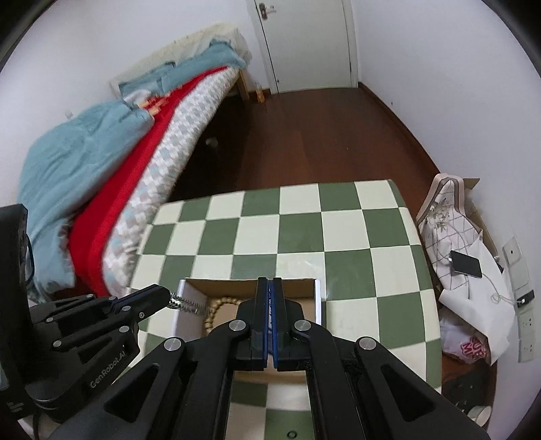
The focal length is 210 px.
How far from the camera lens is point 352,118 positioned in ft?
4.399

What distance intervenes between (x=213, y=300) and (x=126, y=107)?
3.205 ft

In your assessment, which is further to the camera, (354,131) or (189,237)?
(354,131)

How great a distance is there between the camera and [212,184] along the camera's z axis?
118.0cm

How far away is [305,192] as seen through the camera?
400mm

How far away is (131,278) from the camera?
0.369 meters

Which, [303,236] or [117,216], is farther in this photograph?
[117,216]

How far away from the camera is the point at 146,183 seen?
0.537m

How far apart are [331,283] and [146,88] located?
2198 millimetres

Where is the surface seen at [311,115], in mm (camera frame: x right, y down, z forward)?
(334, -898, 1443)

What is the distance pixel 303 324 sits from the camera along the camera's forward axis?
0.079 m

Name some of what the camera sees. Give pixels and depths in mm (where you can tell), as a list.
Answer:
- small dark ring (290, 433)
- chunky silver chain (188, 306)
- bed (112, 176): 557 mm

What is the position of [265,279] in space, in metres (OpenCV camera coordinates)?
(-0.002, 0.028, 0.119)

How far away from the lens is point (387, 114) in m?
1.266

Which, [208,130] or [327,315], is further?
[208,130]

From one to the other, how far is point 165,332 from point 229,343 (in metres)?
0.307

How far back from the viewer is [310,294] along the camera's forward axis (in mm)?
274

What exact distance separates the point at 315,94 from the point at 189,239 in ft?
6.450
